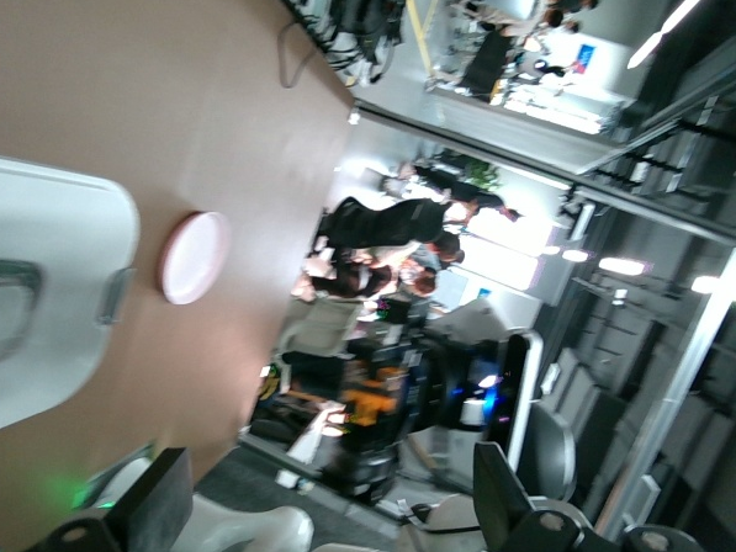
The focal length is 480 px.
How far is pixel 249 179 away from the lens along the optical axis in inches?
39.71

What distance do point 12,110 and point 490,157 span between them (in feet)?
4.037

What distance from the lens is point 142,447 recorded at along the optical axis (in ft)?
3.283

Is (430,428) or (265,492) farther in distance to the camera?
(265,492)

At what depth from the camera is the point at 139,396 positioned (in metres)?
0.910

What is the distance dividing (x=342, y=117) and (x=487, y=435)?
122.1 centimetres

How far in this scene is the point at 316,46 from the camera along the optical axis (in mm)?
1065

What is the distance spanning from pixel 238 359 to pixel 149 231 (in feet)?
2.175

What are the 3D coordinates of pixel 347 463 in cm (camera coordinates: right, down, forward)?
(-1.3, 11.7, 29.7)

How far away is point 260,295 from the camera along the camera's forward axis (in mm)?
1325

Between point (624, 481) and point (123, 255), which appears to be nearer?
point (123, 255)

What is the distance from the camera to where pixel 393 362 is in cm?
31.4

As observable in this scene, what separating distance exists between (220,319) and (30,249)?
760mm

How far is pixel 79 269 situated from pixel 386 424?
1.079 ft

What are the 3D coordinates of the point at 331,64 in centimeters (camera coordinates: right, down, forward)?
(-9.2, -52.7, 118.5)

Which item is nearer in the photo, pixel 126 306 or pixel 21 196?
pixel 21 196

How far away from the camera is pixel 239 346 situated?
132.2cm

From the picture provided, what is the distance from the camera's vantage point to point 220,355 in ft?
3.975

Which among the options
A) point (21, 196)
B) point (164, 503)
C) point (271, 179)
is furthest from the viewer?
point (271, 179)

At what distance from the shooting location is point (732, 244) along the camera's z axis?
1.306 meters

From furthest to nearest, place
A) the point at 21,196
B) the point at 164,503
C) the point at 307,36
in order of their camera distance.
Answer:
1. the point at 307,36
2. the point at 21,196
3. the point at 164,503

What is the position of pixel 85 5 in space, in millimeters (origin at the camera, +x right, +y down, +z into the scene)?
(-305, -292, 509)

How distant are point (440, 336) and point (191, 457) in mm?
1170
